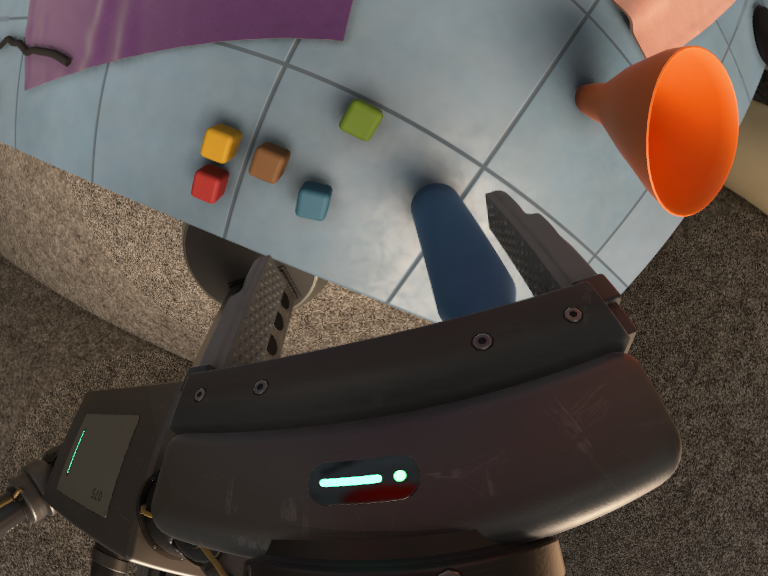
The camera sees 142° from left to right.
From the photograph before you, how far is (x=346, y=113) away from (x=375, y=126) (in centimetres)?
3.0

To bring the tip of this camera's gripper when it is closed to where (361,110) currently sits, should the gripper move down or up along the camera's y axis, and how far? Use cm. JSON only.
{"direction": "up", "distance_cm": 13.8}

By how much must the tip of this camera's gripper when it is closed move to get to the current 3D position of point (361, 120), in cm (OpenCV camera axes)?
(-1.8, -13.0, 10.6)

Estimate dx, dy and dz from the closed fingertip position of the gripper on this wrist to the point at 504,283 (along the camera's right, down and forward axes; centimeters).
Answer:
(8.2, 2.1, 4.3)

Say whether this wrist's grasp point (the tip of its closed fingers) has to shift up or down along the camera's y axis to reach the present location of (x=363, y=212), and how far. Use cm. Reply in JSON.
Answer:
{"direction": "up", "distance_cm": 6.3}

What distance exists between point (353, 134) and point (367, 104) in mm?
32

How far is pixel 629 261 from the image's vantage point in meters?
0.405

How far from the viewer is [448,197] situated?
0.295 metres

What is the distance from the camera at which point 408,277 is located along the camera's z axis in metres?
0.411

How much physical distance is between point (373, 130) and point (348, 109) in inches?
1.23

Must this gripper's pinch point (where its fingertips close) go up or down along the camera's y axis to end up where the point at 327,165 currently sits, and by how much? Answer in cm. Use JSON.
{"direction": "up", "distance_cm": 10.9}

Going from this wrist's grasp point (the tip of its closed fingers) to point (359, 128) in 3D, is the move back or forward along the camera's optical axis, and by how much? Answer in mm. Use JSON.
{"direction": "forward", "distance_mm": 110}

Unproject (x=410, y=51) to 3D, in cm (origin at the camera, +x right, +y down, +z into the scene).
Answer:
(2.6, -23.2, 24.2)

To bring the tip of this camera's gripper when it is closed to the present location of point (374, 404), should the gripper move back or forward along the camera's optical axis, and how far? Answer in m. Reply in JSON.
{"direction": "back", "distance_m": 0.095}

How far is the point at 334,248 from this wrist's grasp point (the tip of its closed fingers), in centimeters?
23.7

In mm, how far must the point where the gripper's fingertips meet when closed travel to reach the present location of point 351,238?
227

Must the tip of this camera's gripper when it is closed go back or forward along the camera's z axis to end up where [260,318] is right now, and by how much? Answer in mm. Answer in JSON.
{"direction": "back", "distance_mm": 23}

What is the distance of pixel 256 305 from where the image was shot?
0.127 metres

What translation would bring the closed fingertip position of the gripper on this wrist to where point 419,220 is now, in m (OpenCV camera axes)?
(0.037, -0.042, 0.146)

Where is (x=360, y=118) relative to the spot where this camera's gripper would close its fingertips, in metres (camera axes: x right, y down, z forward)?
(-0.019, -0.132, 0.105)
